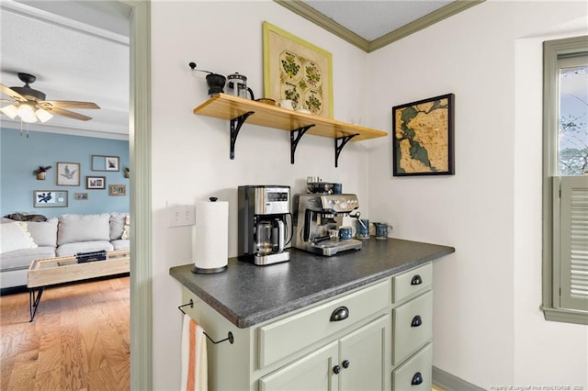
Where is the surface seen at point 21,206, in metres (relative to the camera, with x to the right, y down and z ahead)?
(-4.47, 0.17, 4.50)

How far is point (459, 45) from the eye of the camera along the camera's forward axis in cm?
175

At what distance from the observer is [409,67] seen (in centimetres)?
200

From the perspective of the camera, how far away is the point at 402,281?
4.51 feet

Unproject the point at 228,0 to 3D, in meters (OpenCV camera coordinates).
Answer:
(-0.36, -1.06, 1.49)

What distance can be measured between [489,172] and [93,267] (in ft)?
12.7

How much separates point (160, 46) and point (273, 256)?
1.12 meters

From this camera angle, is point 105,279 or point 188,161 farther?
point 105,279

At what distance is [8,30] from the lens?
2076 millimetres

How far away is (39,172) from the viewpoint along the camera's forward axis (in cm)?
463

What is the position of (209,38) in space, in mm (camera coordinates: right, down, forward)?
(-444, -823, 1430)

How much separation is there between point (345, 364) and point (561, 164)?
162 cm

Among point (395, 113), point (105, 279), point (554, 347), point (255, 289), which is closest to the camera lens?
point (255, 289)

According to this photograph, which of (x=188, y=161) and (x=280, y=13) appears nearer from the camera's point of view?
(x=188, y=161)

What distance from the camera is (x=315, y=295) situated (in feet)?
3.17

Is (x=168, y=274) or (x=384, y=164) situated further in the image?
(x=384, y=164)

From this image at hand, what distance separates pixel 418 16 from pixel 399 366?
2184 mm

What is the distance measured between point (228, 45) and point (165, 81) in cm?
43

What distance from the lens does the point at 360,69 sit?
2.22m

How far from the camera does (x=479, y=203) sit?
1665 mm

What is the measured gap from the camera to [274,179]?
1685 millimetres

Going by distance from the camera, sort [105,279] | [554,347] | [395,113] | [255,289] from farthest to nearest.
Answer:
1. [105,279]
2. [395,113]
3. [554,347]
4. [255,289]

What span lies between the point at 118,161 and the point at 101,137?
1.74 ft
